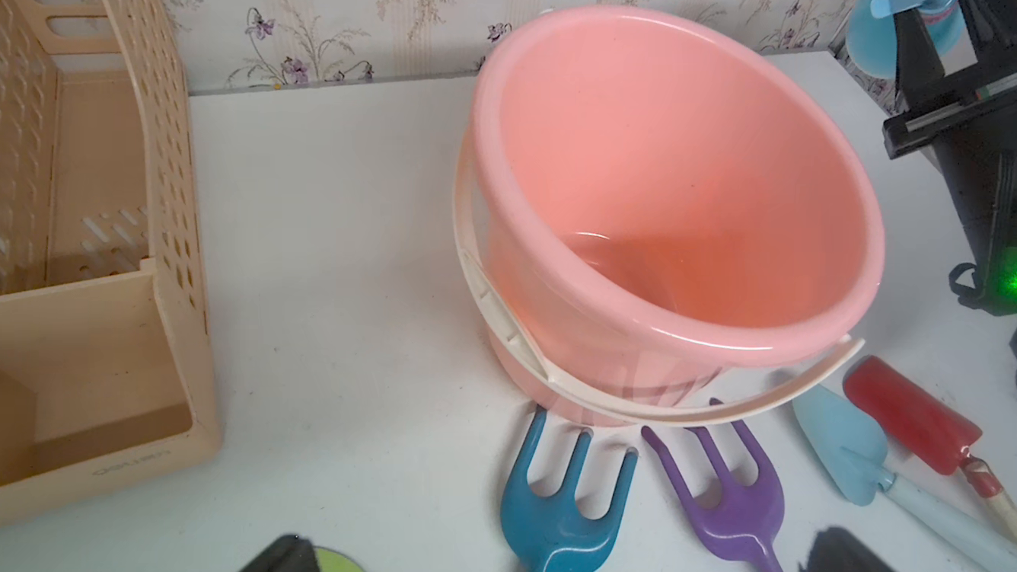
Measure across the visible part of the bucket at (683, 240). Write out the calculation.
True span: about 22.0 cm
Edges: (454, 215), (879, 215)
Span in pixels = 879 - 454 = 425 px
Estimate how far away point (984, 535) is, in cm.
35.9
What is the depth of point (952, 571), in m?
0.372
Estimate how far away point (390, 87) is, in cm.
48.2
